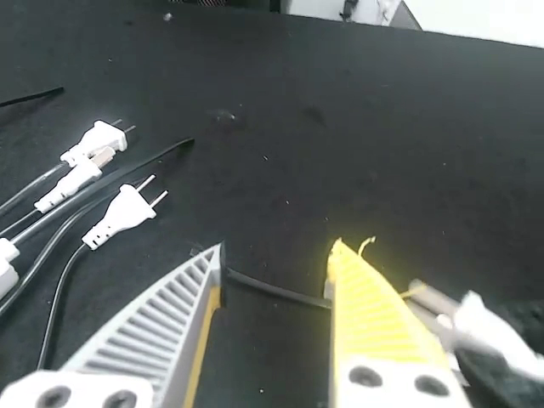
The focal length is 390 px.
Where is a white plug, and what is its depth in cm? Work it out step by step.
Location: (129, 208)
Edges: (114, 198), (131, 228)
Span in the image = √((131 - 114)² + (228 - 198)²) = 34 px
True span ≈ 1.9 cm
Depth = focal length · true span / span in the image = 390 · 1.9 / 34 = 21.8 cm
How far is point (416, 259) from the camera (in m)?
0.26
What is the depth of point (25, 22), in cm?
34.3
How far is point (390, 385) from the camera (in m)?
0.07
